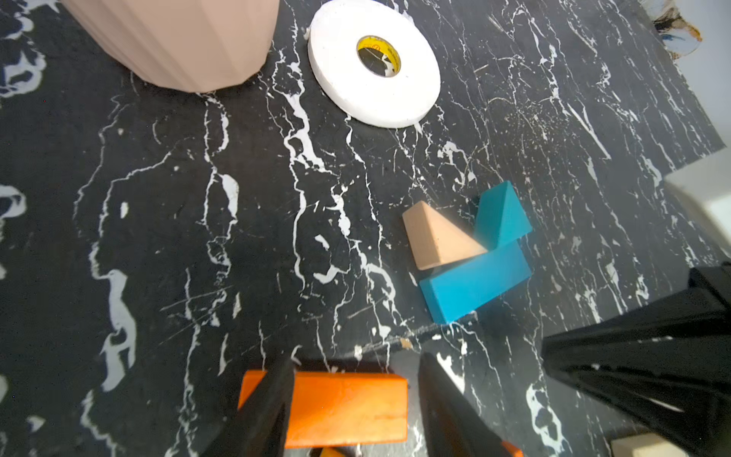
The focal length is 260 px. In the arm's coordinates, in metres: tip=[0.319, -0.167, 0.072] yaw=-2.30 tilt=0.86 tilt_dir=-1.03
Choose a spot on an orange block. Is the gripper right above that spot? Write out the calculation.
Orange block: at (348, 408)
Where the gripper would land: (322, 349)
Error right in the picture: about 0.009 m
Error up in the picture: about -0.024 m
Picture right, in the arm's axes = (cos(yaw), sin(yaw)) = (cos(-2.30), sin(-2.30)) = (-0.666, -0.746)
Picture up, in the arm's axes = (-sin(yaw), cos(yaw)) = (0.746, -0.666)
Move = error right * picture right + error up * picture up = 0.009 * (-0.666, -0.746) + (-0.024) * (0.746, -0.666) = (-0.024, 0.009) m
New position = tip + move = (0.319, -0.167) + (-0.024, 0.009) = (0.295, -0.158) m
Distance to move = sqrt((-0.024)^2 + 0.009^2) = 0.026 m
Lined up (within 0.02 m)? 0.026 >= 0.02, so no
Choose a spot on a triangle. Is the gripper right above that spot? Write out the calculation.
Triangle: at (442, 245)
Where the gripper would land: (322, 349)
Error right in the picture: about 0.068 m
Error up in the picture: about 0.058 m
Picture right, in the arm's axes = (cos(yaw), sin(yaw)) = (cos(-2.30), sin(-2.30)) = (-0.666, -0.746)
Picture up, in the arm's axes = (-sin(yaw), cos(yaw)) = (0.746, -0.666)
Move = error right * picture right + error up * picture up = 0.068 * (-0.666, -0.746) + 0.058 * (0.746, -0.666) = (-0.002, -0.089) m
New position = tip + move = (0.319, -0.167) + (-0.002, -0.089) = (0.317, -0.256) m
Distance to move = sqrt((-0.002)^2 + (-0.089)^2) = 0.089 m
Lined up (within 0.02 m)? 0.089 >= 0.02, so no
